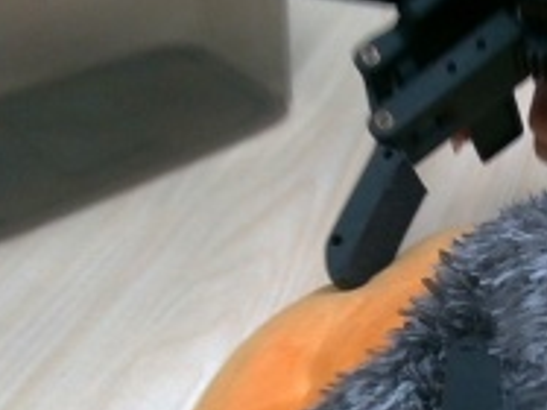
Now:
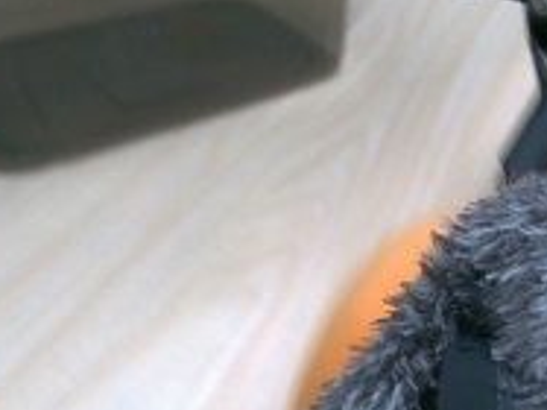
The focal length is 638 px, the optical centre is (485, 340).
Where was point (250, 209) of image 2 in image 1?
[193, 274]
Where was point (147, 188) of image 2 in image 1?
[89, 261]
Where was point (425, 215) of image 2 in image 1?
hidden
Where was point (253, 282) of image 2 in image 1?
[195, 354]
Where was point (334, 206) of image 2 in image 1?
[280, 263]
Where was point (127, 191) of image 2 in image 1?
[68, 266]
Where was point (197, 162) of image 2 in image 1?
[141, 227]
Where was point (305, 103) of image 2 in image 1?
[252, 154]
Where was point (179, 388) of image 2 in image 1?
out of view
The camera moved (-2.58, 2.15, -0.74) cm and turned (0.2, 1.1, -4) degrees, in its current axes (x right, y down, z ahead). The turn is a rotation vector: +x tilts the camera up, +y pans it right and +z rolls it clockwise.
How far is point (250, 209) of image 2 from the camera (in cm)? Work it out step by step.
Match in image 1: (193, 274)
Lens distortion: small
Without the rotation = (193, 274) rotated by (-0.2, -1.1, 4) degrees = (183, 255)
Parallax in x = 183 - 250 = -67 px
Pixels from centre = 183 - 485 = -302 px
Depth = (focal length × move right - pixels from centre × move ahead) / parallax = (638 × (-2.58) - (-302) × (-0.74)) / (-67) = (-1646.04 - 223.48) / (-67) = -1869.52 / (-67) = 27.9 cm
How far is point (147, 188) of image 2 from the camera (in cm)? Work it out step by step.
Match in image 1: (89, 261)
Lens distortion: small
Without the rotation = (89, 261) rotated by (-0.2, -1.1, 4) degrees = (79, 234)
Parallax in x = 79 - 147 = -68 px
Pixels from centre = 79 - 485 = -406 px
Depth = (focal length × move right - pixels from centre × move ahead) / parallax = (638 × (-2.58) - (-406) × (-0.74)) / (-68) = (-1646.04 - 300.44) / (-68) = -1946.48 / (-68) = 28.6 cm
